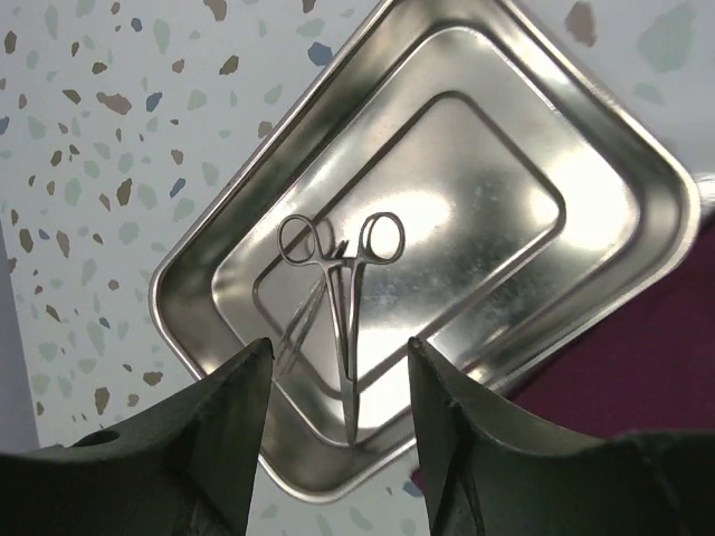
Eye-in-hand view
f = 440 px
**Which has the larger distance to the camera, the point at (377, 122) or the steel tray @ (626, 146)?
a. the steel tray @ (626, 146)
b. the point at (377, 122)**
b. the point at (377, 122)

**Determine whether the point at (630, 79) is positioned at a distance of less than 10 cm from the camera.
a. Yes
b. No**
b. No

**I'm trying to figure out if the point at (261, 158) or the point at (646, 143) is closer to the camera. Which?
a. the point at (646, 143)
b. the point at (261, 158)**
a. the point at (646, 143)

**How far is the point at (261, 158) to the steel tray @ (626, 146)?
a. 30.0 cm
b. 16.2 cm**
b. 16.2 cm

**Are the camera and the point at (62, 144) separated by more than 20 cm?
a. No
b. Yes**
b. Yes

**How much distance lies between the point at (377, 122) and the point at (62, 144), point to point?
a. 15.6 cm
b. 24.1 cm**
b. 24.1 cm

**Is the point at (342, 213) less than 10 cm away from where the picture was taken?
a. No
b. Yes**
a. No

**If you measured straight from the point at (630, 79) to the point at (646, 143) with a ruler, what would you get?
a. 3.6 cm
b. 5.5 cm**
b. 5.5 cm

